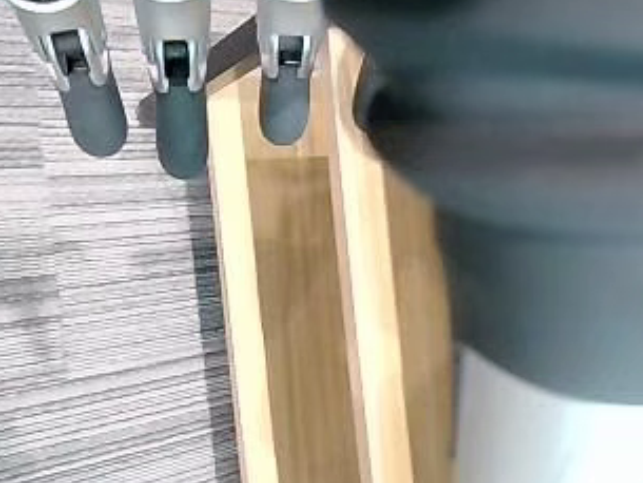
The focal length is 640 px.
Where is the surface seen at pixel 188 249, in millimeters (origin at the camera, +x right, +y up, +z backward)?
(-133, -9, -621)

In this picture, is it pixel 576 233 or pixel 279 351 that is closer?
pixel 576 233

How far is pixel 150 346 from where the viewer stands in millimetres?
592

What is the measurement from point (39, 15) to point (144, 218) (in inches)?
18.91

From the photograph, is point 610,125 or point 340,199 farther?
point 340,199

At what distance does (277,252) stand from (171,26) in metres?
0.431

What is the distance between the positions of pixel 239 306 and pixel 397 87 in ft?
1.622

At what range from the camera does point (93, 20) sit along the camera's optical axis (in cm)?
13.8

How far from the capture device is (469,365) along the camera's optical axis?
0.069 metres

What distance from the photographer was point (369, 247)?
38.3 centimetres

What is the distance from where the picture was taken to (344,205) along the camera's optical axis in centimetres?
37.3

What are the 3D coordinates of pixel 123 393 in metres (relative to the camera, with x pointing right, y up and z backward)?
(-0.187, -0.144, -0.573)

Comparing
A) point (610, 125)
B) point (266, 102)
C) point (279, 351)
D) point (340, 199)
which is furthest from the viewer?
point (279, 351)

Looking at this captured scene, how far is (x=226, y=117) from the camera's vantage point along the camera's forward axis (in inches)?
21.24

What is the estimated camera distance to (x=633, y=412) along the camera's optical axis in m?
0.061

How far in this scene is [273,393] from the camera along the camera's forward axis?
55.6 cm

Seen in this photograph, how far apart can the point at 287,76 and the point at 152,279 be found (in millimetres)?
468

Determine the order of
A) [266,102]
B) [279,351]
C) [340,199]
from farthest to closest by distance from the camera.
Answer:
[279,351], [340,199], [266,102]

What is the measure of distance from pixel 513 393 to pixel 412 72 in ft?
0.107

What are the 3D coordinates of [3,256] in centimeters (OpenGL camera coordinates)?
(-27.4, -1.3, -50.9)

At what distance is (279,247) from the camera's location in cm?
56.4

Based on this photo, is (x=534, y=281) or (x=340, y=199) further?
(x=340, y=199)

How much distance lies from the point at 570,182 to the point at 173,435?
1.982 ft
